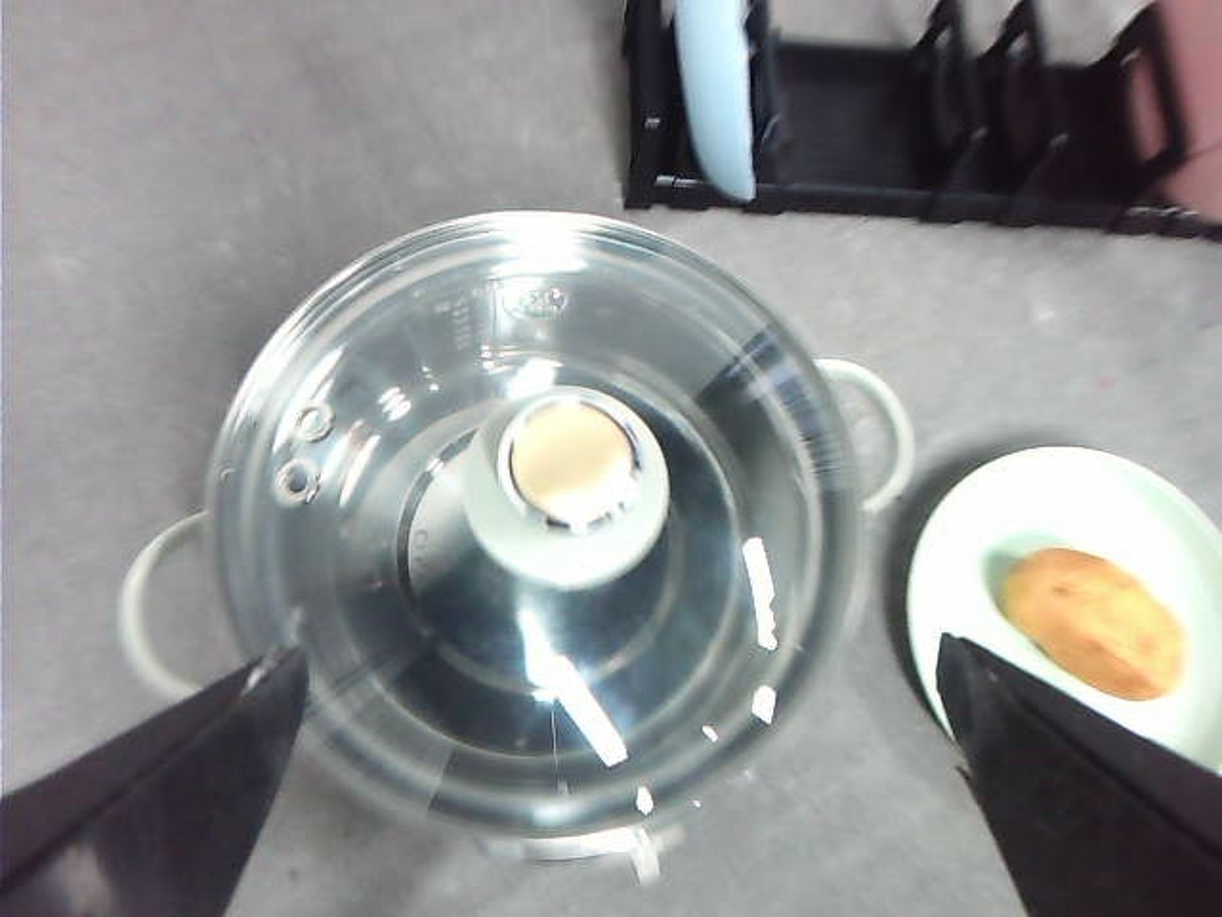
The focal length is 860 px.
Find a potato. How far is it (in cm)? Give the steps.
Position in the image: (1096, 621)
Edge pixels: (1060, 663), (1136, 581)
Apparent size = sqrt((1136 - 1060)**2 + (663 - 581)**2) = 112 px
Physical size ~ 5.7 cm
Distance from the camera = focal length * physical size / apparent size = 860 * 5.7 / 112 = 43.8 cm
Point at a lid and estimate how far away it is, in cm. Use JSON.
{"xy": [531, 482], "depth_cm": 27.3}
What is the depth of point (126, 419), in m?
0.457
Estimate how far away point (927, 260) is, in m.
0.550
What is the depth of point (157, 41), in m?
0.520
